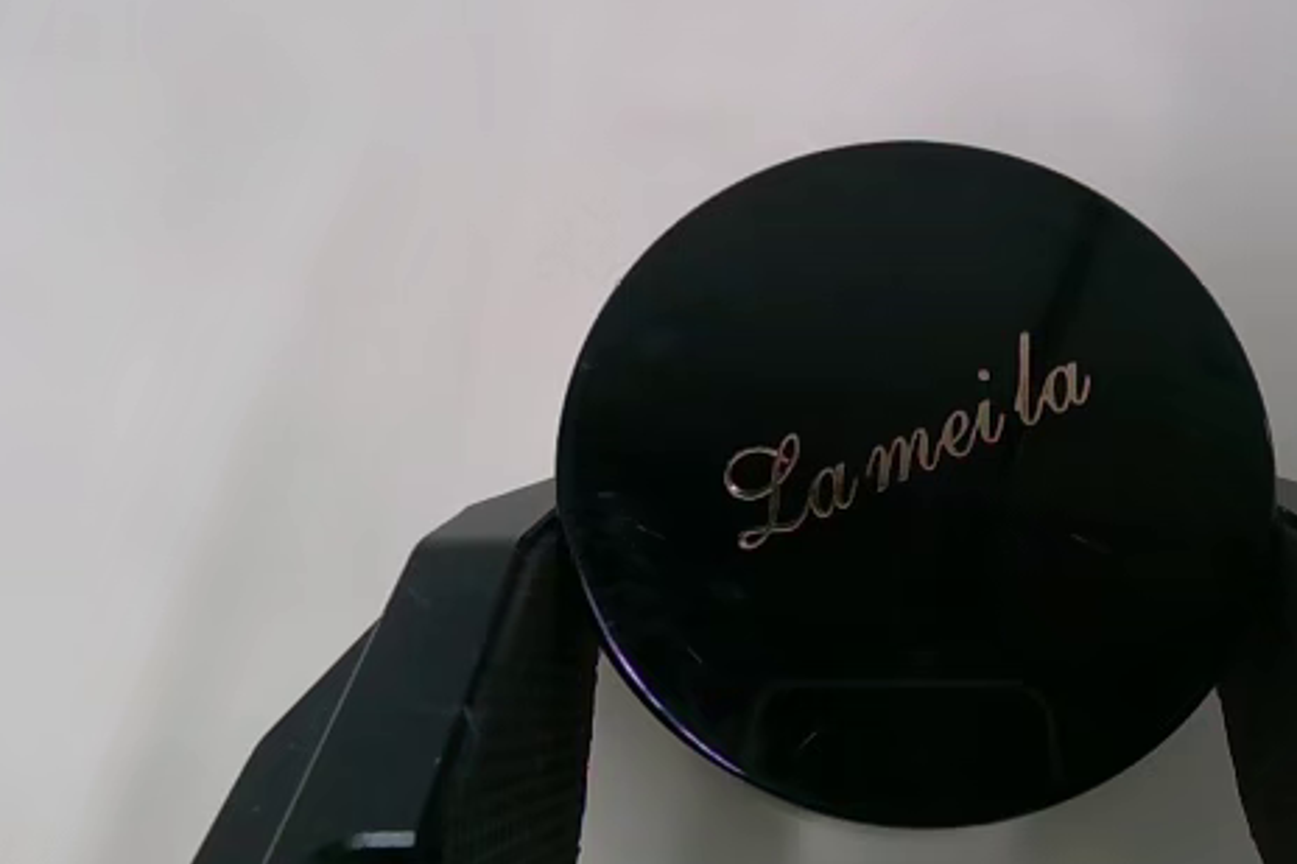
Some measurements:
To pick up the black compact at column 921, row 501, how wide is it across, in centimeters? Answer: 4.9 cm
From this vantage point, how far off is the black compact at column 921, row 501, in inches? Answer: 3.1 in
